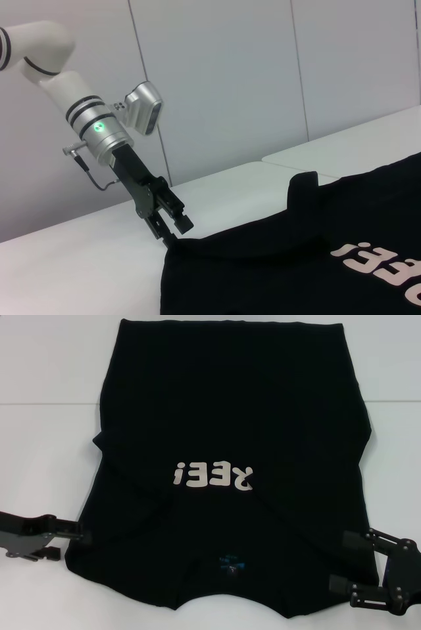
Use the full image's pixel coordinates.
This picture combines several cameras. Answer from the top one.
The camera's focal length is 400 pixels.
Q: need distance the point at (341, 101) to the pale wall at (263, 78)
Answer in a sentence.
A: The direct distance between the point at (341, 101) and the pale wall at (263, 78) works out to 25.0 centimetres.
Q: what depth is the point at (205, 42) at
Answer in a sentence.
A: The distance from the camera to the point at (205, 42) is 91.0 centimetres.
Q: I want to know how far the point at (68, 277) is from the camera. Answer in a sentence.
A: Relative to the camera, the point at (68, 277) sits at a depth of 54.9 centimetres.
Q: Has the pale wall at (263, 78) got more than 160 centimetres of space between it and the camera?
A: no
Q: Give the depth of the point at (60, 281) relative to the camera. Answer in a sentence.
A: Measured from the camera, the point at (60, 281) is 54.5 centimetres away.
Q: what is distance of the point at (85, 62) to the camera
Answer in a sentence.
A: The camera sees the point at (85, 62) at a depth of 82.6 centimetres.
